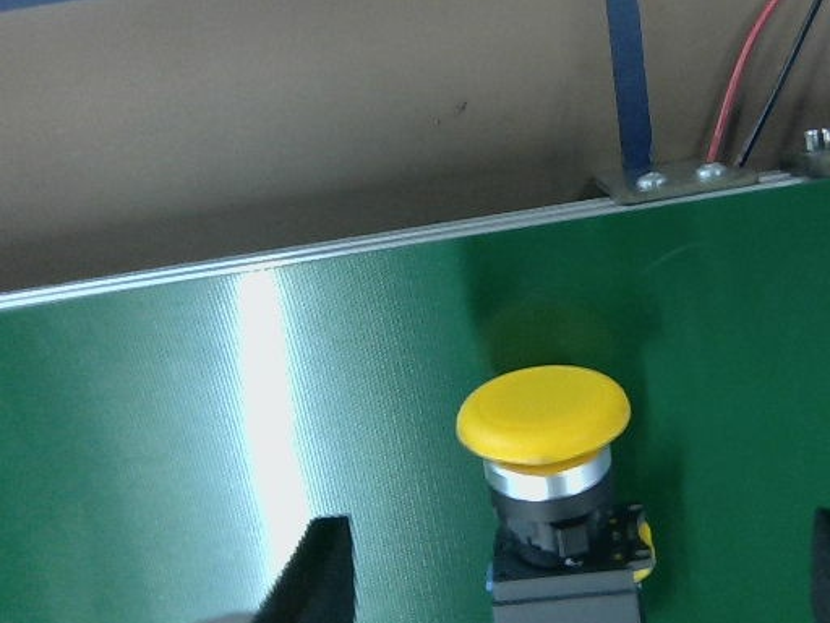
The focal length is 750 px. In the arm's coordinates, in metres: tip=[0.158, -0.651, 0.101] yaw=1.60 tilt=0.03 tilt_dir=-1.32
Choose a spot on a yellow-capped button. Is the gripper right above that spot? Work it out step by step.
Yellow-capped button: pixel (542, 416)
Spot straight below the gripper: (576, 514)
Error right in the picture ≈ -0.007 m
Error up in the picture ≈ 0.021 m
Picture right, in the arm's axes = (cos(yaw), sin(yaw)) = (cos(1.60), sin(1.60)) = (-0.029, 1.000)
Picture up, in the arm's axes = (-sin(yaw), cos(yaw)) = (-1.000, -0.029)
Move = error right × picture right + error up × picture up = -0.007 × (-0.029, 1.000) + 0.021 × (-1.000, -0.029) = (-0.021, -0.008) m
Goal = tip + move = (0.158, -0.651) + (-0.021, -0.008) = (0.137, -0.659) m
Distance to move = √((-0.021)² + (-0.008)²) = 0.022 m
Lined up (within 0.02 m)? 0.022 ≥ 0.02, so no
